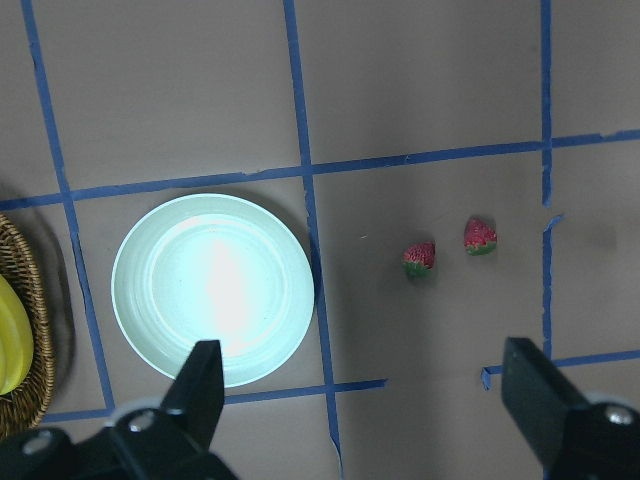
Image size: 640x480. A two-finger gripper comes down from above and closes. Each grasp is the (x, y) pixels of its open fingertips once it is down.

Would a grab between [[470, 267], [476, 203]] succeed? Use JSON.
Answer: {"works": true}

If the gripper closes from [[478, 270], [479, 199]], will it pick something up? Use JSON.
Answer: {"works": true}

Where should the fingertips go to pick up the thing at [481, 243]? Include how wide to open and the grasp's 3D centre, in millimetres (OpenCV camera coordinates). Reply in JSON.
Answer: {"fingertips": [[459, 260], [489, 212]], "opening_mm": 56, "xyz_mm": [147, -2, 469]}

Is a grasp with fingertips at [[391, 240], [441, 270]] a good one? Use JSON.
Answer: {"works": true}

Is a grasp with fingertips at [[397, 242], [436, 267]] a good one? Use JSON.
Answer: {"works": true}

